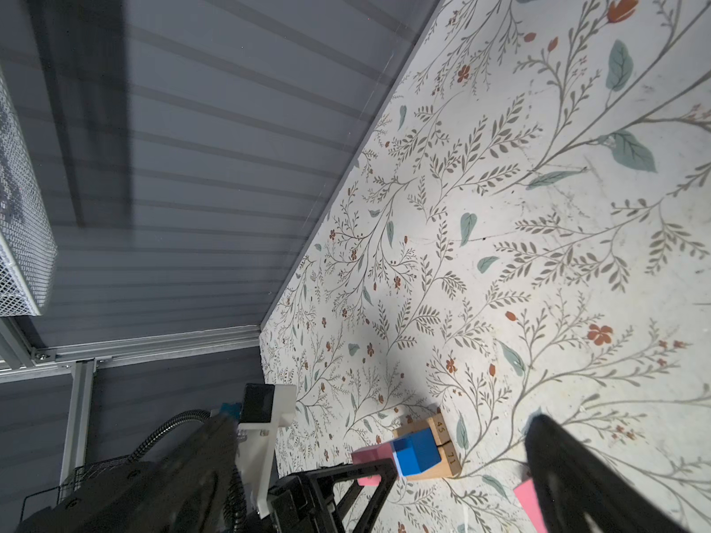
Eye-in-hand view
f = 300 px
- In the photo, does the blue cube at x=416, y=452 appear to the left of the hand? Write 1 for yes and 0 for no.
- 0
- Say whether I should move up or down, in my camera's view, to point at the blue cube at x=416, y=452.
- down
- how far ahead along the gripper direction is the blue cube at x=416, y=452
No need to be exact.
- approximately 11 cm
